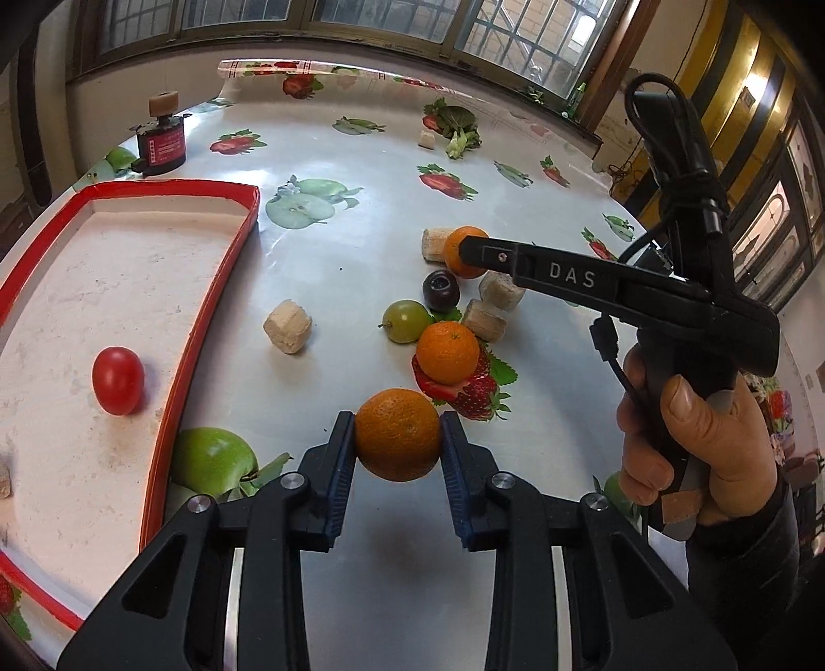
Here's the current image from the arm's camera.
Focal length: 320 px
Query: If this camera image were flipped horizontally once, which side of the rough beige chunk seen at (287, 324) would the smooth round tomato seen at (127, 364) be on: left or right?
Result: right
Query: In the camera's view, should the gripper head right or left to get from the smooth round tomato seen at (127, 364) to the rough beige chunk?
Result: right
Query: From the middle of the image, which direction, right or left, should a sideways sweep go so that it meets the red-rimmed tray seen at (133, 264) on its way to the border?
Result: left
